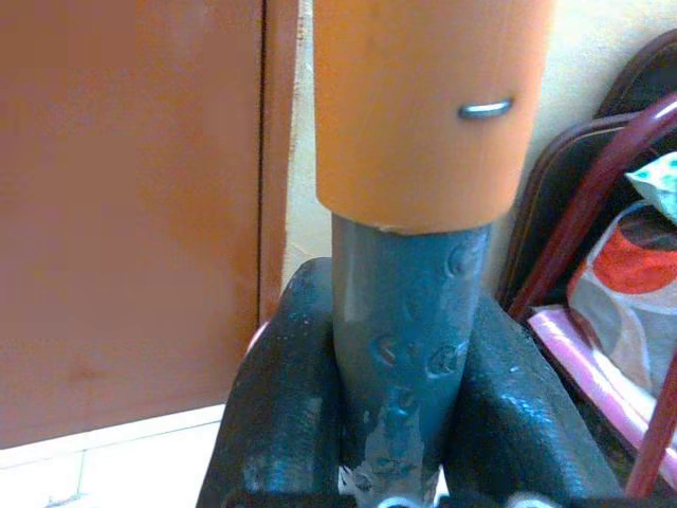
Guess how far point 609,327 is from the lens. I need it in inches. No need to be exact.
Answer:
27 in or so.
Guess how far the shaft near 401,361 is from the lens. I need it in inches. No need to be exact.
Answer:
2 in or so.
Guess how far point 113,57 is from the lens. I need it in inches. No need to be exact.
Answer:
18 in or so.
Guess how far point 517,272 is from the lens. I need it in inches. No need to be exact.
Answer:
32 in or so.
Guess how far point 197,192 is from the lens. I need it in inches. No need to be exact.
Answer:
23 in or so.
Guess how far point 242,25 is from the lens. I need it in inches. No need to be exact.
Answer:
19 in or so.
